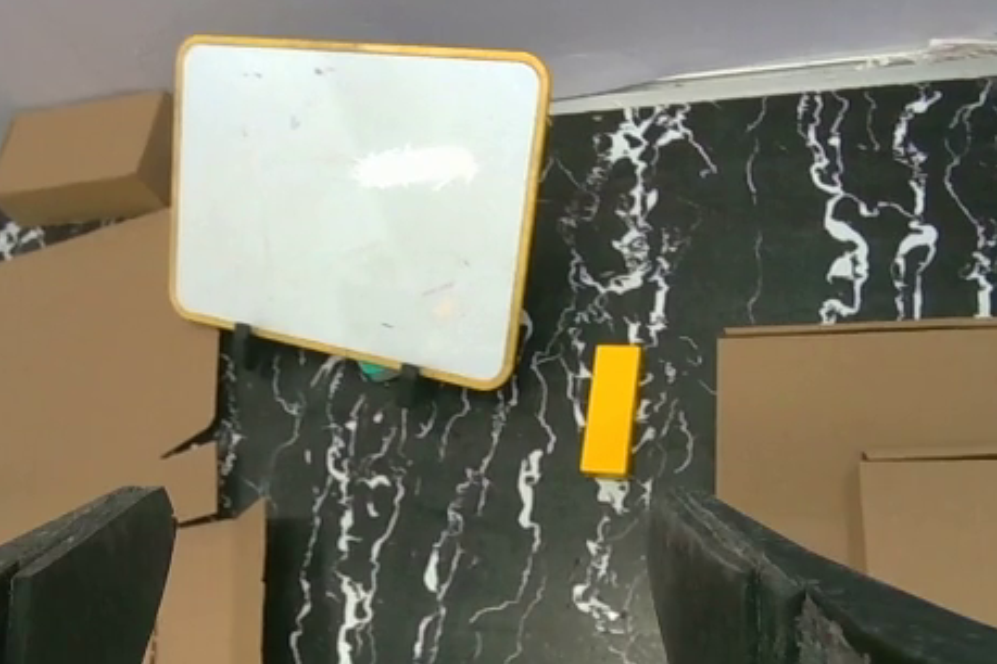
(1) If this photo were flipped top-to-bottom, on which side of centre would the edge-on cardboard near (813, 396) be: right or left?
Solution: right
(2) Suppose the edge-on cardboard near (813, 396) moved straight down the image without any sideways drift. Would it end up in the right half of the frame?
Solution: yes
